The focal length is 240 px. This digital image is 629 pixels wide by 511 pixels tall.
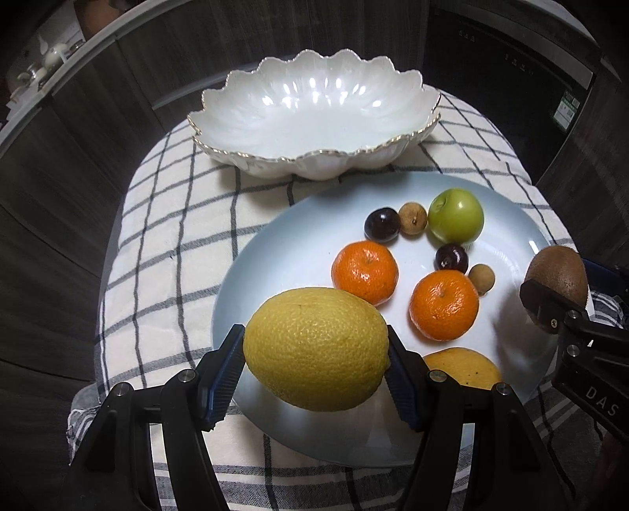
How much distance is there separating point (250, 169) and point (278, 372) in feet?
0.540

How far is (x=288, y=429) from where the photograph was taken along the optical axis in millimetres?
129

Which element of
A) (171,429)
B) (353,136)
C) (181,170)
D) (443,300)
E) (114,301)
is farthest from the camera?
(181,170)

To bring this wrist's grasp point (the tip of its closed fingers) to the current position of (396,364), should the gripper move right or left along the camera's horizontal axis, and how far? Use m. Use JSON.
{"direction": "right", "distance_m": 0.032}

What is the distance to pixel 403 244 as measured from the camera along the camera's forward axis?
0.640ft

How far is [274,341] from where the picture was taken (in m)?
0.080

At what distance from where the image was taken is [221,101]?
0.828 ft

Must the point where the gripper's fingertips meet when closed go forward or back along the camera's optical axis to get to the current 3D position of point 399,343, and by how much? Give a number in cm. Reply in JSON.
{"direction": "back", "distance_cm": 4.0}

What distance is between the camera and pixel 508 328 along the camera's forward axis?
151mm

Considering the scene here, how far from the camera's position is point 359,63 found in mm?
264

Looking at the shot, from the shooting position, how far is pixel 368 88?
27.7 centimetres

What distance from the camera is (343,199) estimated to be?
0.204 metres

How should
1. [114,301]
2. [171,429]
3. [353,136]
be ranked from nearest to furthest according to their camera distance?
[171,429] < [114,301] < [353,136]

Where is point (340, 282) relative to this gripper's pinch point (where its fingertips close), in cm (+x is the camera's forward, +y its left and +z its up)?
(2.5, -1.9, 2.5)

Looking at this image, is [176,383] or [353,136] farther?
[353,136]

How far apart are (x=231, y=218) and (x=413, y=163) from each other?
0.208 meters

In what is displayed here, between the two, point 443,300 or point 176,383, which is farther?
point 443,300

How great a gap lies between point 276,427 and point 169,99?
95.7 cm

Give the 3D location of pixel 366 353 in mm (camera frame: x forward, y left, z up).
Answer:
(78, -19, -30)

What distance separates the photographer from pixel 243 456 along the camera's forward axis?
135 millimetres

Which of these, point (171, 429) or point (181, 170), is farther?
point (181, 170)

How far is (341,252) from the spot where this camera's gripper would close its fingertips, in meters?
0.057

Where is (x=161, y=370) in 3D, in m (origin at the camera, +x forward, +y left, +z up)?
(0.168, 0.132, -0.091)

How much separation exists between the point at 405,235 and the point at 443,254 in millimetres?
41

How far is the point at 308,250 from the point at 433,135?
240 mm

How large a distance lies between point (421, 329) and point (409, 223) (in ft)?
0.283

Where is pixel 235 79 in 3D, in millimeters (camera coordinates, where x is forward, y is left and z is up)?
(261, 112, 273)
